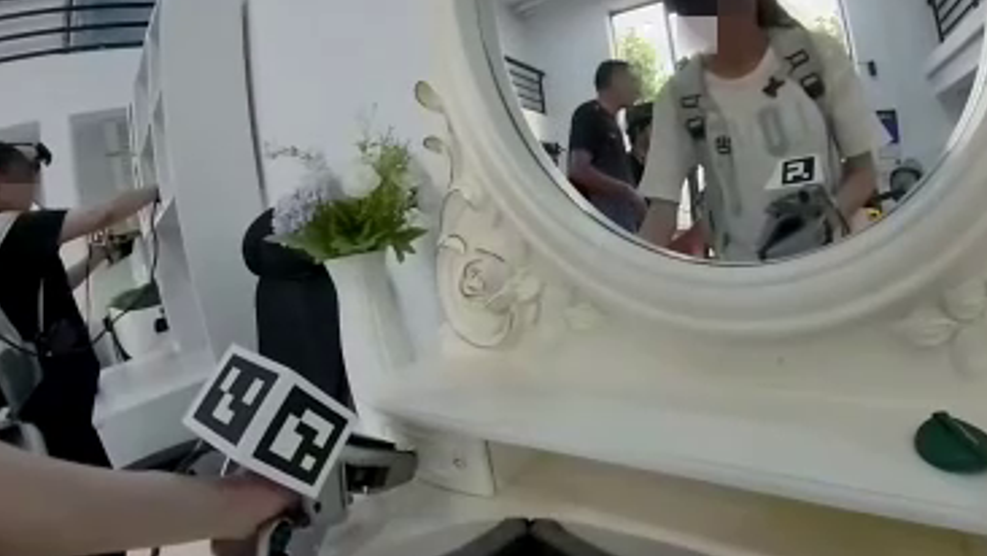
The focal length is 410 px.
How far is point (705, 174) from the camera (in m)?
0.299
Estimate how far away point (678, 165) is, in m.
0.309
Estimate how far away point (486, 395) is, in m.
0.373
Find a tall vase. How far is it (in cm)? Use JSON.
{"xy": [370, 327], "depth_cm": 46.8}
